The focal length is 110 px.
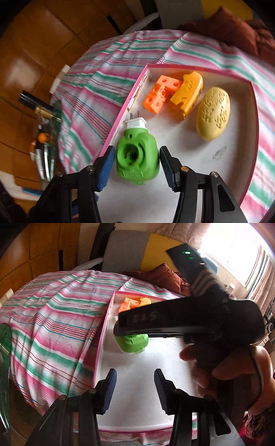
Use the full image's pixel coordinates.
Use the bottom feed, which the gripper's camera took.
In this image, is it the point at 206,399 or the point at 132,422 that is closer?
the point at 206,399

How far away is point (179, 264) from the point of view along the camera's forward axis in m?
0.07

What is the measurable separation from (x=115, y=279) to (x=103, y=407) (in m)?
0.44

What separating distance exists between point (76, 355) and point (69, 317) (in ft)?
0.36

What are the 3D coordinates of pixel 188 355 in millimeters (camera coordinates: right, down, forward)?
(53, 13, 95)

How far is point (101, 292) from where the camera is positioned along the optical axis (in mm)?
297

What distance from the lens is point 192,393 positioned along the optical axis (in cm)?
15.8

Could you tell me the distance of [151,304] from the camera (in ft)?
0.24

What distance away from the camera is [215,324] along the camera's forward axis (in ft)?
0.16

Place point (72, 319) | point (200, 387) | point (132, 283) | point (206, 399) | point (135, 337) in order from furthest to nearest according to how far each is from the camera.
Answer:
point (132, 283) → point (72, 319) → point (135, 337) → point (200, 387) → point (206, 399)

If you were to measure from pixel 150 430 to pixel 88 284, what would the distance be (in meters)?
0.45

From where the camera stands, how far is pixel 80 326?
0.21 m

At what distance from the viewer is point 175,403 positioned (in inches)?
2.65

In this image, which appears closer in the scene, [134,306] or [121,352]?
[121,352]

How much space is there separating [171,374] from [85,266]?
839 millimetres

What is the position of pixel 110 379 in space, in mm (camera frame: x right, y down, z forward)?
(-24, 36, 99)

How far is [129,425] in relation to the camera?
115 mm
